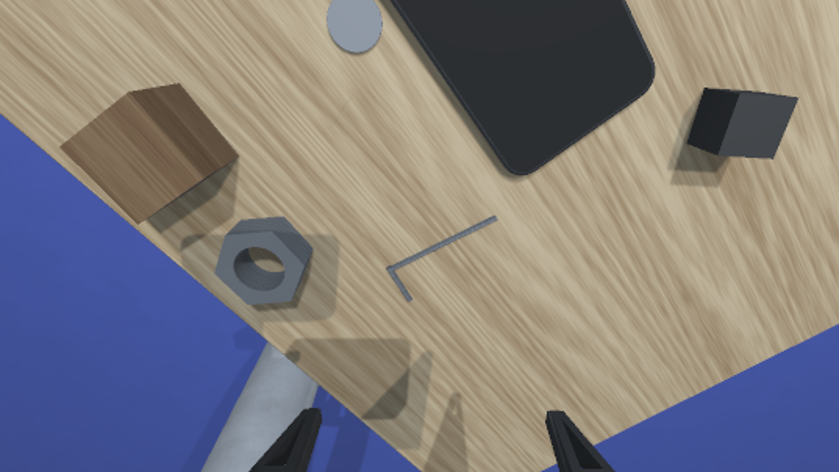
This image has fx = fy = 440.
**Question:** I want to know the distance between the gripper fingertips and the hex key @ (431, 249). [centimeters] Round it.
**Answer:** 11

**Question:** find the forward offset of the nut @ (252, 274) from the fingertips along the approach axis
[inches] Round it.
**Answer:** 4

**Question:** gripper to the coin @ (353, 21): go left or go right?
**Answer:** left

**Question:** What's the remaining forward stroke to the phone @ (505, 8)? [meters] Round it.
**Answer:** 0.10

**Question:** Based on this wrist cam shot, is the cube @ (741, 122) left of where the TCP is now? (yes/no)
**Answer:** No.

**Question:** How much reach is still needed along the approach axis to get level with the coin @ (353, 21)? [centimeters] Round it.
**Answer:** 11

